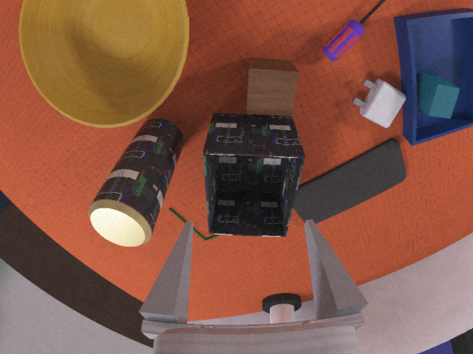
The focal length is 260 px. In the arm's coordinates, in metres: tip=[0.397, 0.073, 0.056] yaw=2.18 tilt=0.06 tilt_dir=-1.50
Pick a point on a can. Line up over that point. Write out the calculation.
Can: at (138, 185)
Going straight down, the gripper lands at: (248, 104)
Offset right in the image ≈ -0.082 m
Offset up in the image ≈ -0.017 m
Image right, in the arm's axes = (cos(yaw), sin(yaw)) = (cos(2.18), sin(2.18)) = (-0.572, 0.820)
Image up, in the arm's axes = (-sin(yaw), cos(yaw)) = (-0.820, -0.572)
Move = offset right × image right + offset up × image up = -0.082 × (-0.572, 0.820) + (-0.017) × (-0.820, -0.572) = (0.061, -0.058) m
New position = tip + move = (0.397, 0.073) + (0.061, -0.058) = (0.458, 0.015) m
Distance to move = √(0.061² + (-0.058)²) = 0.084 m
Lined up before the move (within 0.02 m)? 0.084 ≥ 0.02, so no
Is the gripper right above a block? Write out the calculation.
Block: at (271, 86)
Going straight down, the gripper lands at: (248, 104)
Offset right in the image ≈ 0.017 m
Offset up in the image ≈ 0.035 m
Image right, in the arm's axes = (cos(yaw), sin(yaw)) = (cos(2.18), sin(2.18)) = (-0.572, 0.820)
Image up, in the arm's axes = (-sin(yaw), cos(yaw)) = (-0.820, -0.572)
Move = offset right × image right + offset up × image up = 0.017 × (-0.572, 0.820) + 0.035 × (-0.820, -0.572) = (-0.038, -0.006) m
New position = tip + move = (0.397, 0.073) + (-0.038, -0.006) = (0.359, 0.067) m
Distance to move = √((-0.038)² + (-0.006)²) = 0.038 m
Lined up (within 0.02 m)? 0.038 ≥ 0.02, so no
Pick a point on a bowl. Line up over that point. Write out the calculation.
Bowl: at (104, 39)
Going straight down, the gripper lands at: (248, 104)
Offset right in the image ≈ -0.142 m
Offset up in the image ≈ 0.080 m
Image right, in the arm's axes = (cos(yaw), sin(yaw)) = (cos(2.18), sin(2.18)) = (-0.572, 0.820)
Image up, in the arm's axes = (-sin(yaw), cos(yaw)) = (-0.820, -0.572)
Move = offset right × image right + offset up × image up = -0.142 × (-0.572, 0.820) + 0.080 × (-0.820, -0.572) = (0.016, -0.162) m
New position = tip + move = (0.397, 0.073) + (0.016, -0.162) = (0.413, -0.089) m
Distance to move = √(0.016² + (-0.162)²) = 0.163 m
Lined up before the move (within 0.02 m)? 0.163 ≥ 0.02, so no
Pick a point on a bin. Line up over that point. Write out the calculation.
Bin: at (251, 180)
Going straight down, the gripper lands at: (248, 104)
Offset right in the image ≈ 0.004 m
Offset up in the image ≈ -0.097 m
Image right, in the arm's axes = (cos(yaw), sin(yaw)) = (cos(2.18), sin(2.18)) = (-0.572, 0.820)
Image up, in the arm's axes = (-sin(yaw), cos(yaw)) = (-0.820, -0.572)
Move = offset right × image right + offset up × image up = 0.004 × (-0.572, 0.820) + (-0.097) × (-0.820, -0.572) = (0.077, 0.059) m
New position = tip + move = (0.397, 0.073) + (0.077, 0.059) = (0.474, 0.132) m
Distance to move = √(0.077² + 0.059²) = 0.097 m
Lined up before the move (within 0.02 m)? 0.097 ≥ 0.02, so no
